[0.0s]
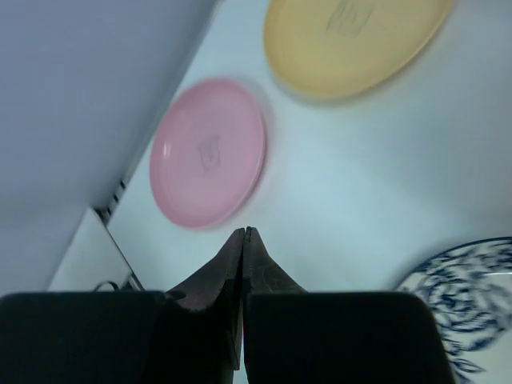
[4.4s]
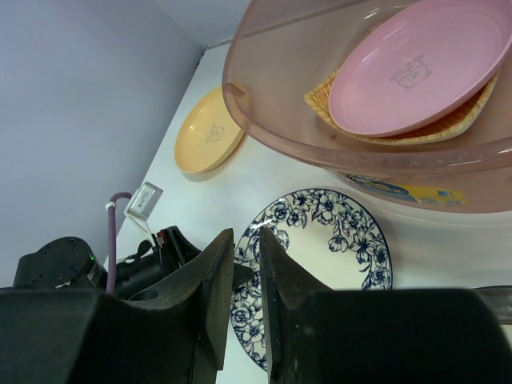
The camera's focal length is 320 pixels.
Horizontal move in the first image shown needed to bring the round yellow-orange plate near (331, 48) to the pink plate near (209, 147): left.
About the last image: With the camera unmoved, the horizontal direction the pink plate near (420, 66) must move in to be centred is left.
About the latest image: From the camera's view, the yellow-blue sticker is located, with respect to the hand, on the right.
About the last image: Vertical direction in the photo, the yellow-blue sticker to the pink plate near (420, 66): up.
